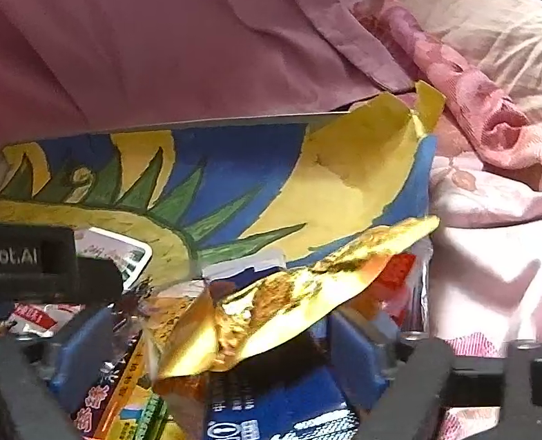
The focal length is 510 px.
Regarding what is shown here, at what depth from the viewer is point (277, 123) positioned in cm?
34.0

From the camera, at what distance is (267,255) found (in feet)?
0.917

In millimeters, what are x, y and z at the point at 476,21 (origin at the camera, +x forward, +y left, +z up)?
(361, -164, 152)

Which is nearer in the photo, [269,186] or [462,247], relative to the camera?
[462,247]

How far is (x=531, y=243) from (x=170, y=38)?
433mm

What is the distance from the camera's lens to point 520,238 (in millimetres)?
228

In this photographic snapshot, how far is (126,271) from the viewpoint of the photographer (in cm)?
28.8

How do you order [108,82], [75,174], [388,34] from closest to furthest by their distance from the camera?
[75,174] < [388,34] < [108,82]

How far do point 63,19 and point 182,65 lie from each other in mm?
141

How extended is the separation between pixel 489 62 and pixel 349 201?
0.157 metres

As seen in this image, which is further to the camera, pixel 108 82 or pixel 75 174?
pixel 108 82

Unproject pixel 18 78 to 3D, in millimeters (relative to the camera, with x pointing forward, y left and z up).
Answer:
(510, 279, 156)

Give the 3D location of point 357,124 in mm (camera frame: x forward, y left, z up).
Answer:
(313, -54, 58)

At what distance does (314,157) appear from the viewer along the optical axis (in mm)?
332

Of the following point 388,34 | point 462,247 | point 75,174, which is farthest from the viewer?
point 388,34

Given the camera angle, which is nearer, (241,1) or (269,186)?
(269,186)

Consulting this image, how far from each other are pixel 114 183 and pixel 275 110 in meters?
0.166

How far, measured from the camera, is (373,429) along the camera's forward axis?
0.067 m

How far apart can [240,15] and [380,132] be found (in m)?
0.267

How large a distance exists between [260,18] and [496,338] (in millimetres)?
401

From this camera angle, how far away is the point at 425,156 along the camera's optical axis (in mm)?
256

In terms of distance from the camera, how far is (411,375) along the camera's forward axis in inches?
3.25

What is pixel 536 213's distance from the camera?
0.239 metres
